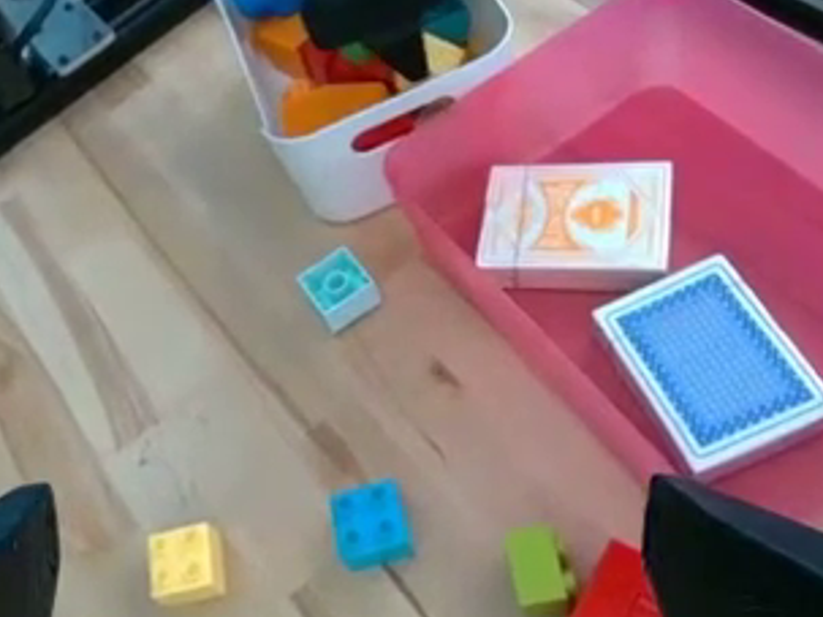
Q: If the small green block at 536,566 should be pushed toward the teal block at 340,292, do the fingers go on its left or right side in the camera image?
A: right
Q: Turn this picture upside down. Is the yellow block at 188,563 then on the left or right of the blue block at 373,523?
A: right
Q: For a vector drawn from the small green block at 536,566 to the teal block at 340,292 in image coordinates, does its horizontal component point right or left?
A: left
